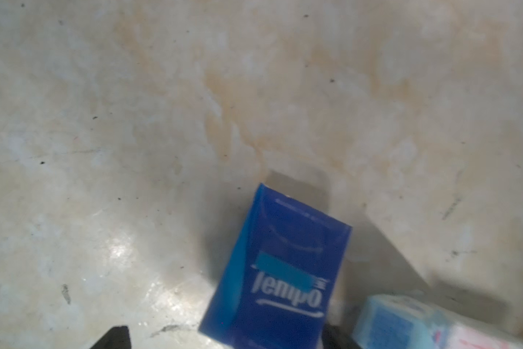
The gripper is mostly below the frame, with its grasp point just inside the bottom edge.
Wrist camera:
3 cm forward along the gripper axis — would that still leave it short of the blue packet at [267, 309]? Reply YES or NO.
NO

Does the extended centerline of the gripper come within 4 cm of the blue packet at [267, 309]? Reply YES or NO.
YES

